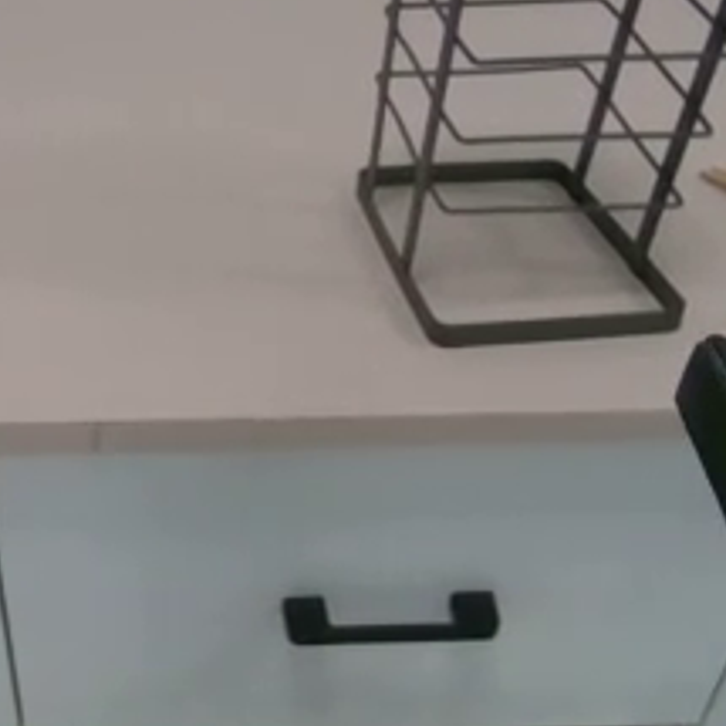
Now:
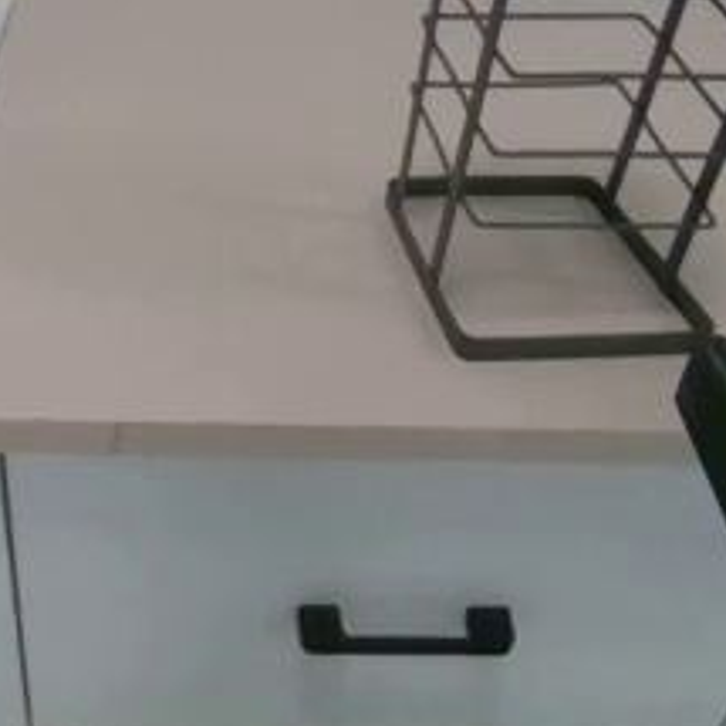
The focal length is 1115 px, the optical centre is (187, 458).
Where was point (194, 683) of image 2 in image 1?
[184, 679]
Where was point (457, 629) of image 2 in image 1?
[442, 615]
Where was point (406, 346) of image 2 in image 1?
[381, 335]
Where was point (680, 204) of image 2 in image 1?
[647, 184]
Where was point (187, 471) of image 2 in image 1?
[167, 467]
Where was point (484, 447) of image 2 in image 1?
[461, 432]
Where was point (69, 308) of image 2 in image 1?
[44, 310]
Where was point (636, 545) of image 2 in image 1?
[617, 524]
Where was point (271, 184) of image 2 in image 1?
[243, 178]
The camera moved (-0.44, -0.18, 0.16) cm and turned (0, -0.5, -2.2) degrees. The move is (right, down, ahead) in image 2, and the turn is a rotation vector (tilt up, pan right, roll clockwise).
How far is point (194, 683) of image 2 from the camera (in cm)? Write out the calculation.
Same point in image 1: (184, 679)
Lens distortion: small
Without the rotation = (184, 679) rotated by (0, 0.5, 2.2) degrees = (185, 679)
Shift in x = 185 - 194 = -9 px, too small to triangulate
Depth by eye: about 55.6 cm
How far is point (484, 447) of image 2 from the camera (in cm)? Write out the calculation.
Same point in image 1: (461, 432)
Lens distortion: small
Without the rotation = (461, 432) rotated by (0, 0.5, 2.2) degrees = (472, 443)
Shift in x = 472 - 484 = -12 px
Pixels from centre = 472 - 187 = 285 px
Depth = (focal length * move right - pixels from centre * move ahead) / shift = (1115 * (-0.44) - 285 * 0.16) / (-12) = (-490.6 - 45.6) / (-12) = -536.2 / (-12) = 44.7 cm
